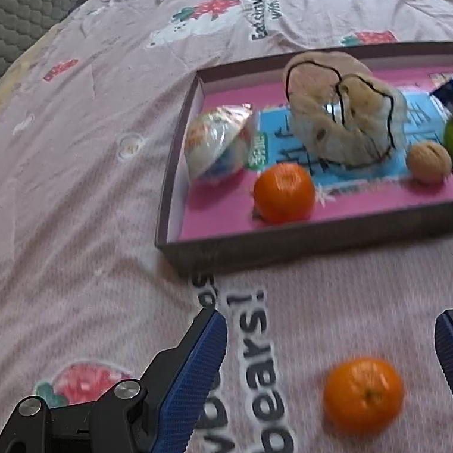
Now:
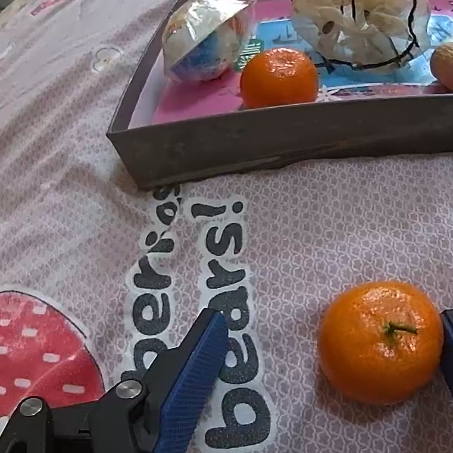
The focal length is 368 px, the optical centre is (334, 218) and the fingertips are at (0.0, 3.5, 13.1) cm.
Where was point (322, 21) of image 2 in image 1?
[315, 130]
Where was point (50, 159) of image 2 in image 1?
[98, 247]
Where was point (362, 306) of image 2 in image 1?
[350, 376]
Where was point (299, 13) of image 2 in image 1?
[296, 116]
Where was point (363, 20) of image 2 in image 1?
[350, 119]
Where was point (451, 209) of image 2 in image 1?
[415, 295]
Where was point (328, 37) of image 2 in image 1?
[321, 143]
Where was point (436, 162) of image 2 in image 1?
[407, 253]
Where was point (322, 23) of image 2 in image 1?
[316, 132]
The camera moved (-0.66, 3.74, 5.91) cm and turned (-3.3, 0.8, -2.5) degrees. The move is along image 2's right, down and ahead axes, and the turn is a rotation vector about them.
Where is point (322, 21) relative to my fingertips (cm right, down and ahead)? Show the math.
Same point in image 1: (315, 130)
Lens distortion: too large to triangulate
Depth ≈ 19.8 cm
Right of the camera ≈ -0.7 cm
Down from the camera ≈ -11.8 cm
From the fingertips = (right, down, depth) − fingertips = (-0.7, -11.8, 19.8) − (0.0, 3.5, 13.1) = (-0.7, -15.3, 6.7) cm
Between the fingers? no
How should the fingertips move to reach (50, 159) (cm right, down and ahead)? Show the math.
Same point in image 1: (98, 247)
Lens distortion: too large to triangulate
Depth ≈ 17.6 cm
Right of the camera ≈ -17.5 cm
Down from the camera ≈ -3.7 cm
From the fingertips = (right, down, depth) − fingertips = (-17.5, -3.7, 17.6) − (0.0, 3.5, 13.1) = (-17.5, -7.2, 4.5) cm
Between the fingers? no
